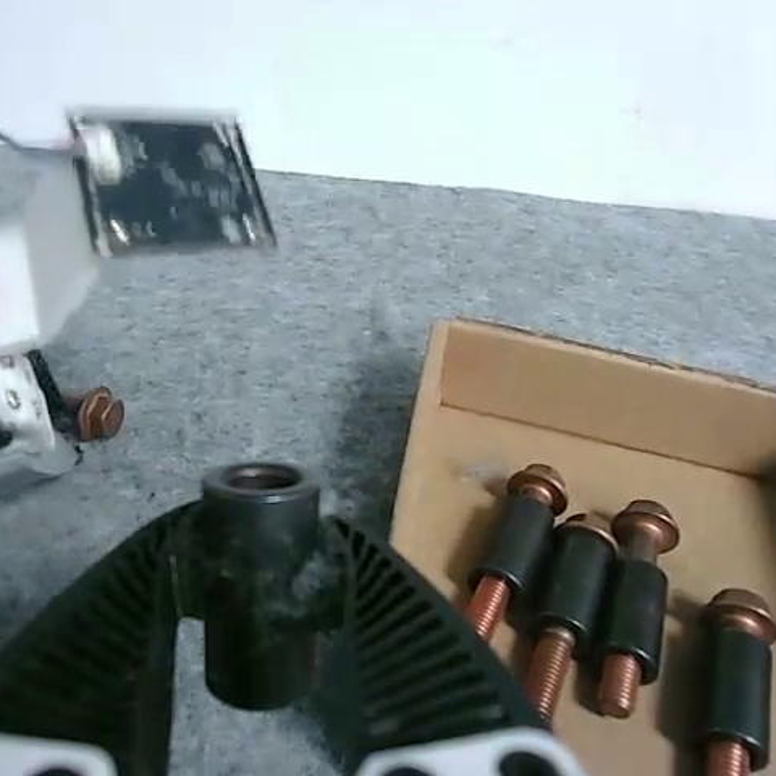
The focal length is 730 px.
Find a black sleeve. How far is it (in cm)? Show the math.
Position in the image: (254, 590)
Edge pixels: (204, 589), (344, 580)
Span in pixels = sqrt((344 - 204)**2 + (589 - 580)**2) = 140 px
Actual span ~ 2.1 cm
Depth = focal length * actual span / span in pixels = 730 * 2.1 / 140 = 10.9 cm
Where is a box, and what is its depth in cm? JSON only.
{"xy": [603, 398], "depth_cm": 26.8}
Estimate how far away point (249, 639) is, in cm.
10.5
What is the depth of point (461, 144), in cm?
43.1
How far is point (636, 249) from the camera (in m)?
0.411
